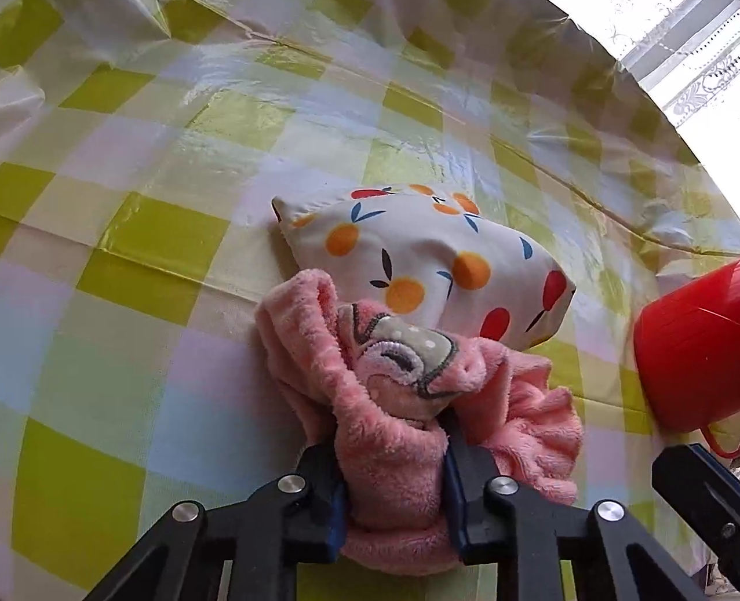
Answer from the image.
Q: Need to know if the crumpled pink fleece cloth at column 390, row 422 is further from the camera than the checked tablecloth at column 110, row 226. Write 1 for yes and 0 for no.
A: 0
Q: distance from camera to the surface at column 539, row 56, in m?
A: 0.344
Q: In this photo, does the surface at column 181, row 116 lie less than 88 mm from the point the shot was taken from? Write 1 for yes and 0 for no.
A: 0
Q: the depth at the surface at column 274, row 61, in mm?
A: 237
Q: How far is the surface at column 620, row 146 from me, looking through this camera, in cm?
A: 37.5
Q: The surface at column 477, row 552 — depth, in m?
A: 0.060
